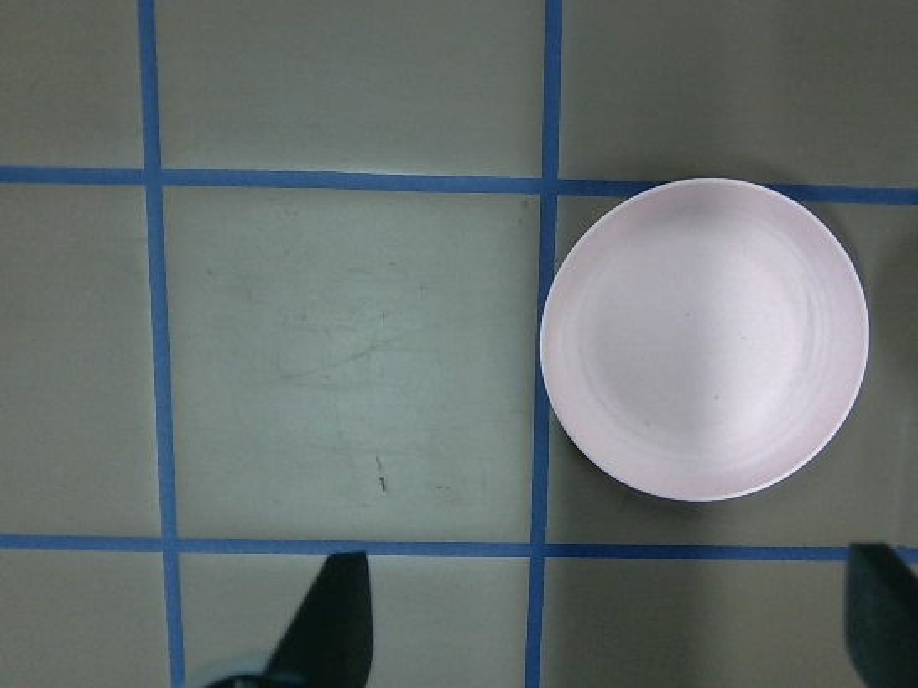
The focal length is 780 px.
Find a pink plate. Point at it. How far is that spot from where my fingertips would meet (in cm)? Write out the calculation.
Where the fingertips would meet: at (601, 566), depth ~ 16.0 cm
Pink plate: at (707, 319), depth ~ 49.3 cm
Forward = object depth - fingertip depth = 49.3 - 16.0 = 33.3 cm
Right of the fingertips ~ 9.2 cm
Down from the fingertips ~ -3.6 cm
Distance = sqrt(forward**2 + right**2 + down**2) = sqrt(33.3**2 + 9.2**2 + (-3.6)**2) = 34.7 cm
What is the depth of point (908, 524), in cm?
52.3
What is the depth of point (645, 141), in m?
0.478
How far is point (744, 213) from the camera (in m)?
0.475
